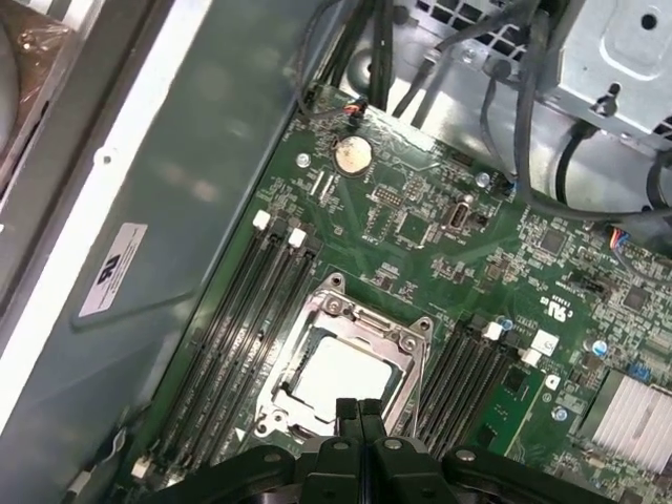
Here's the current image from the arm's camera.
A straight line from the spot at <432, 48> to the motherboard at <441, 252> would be 12.0 cm long.
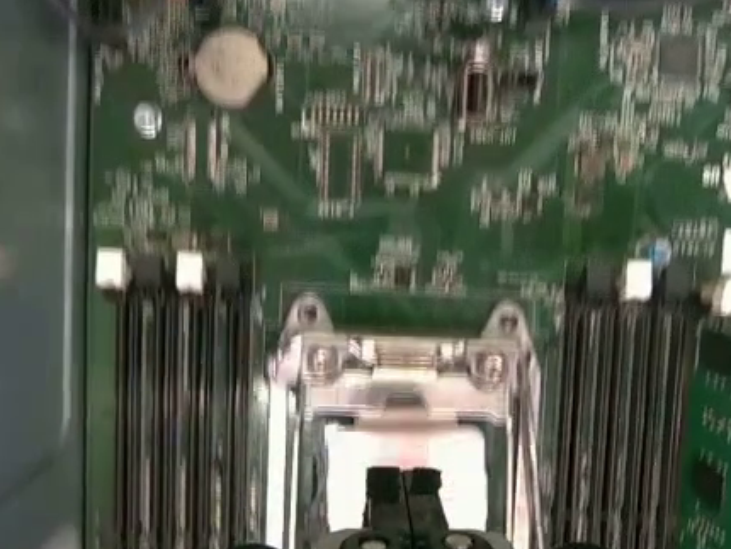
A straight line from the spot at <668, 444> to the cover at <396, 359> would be 8.0 cm long.
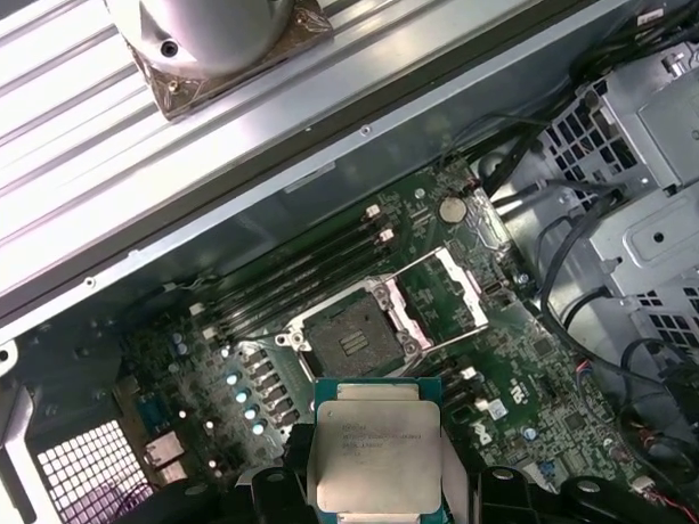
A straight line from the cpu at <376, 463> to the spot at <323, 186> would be 16.6 cm long.
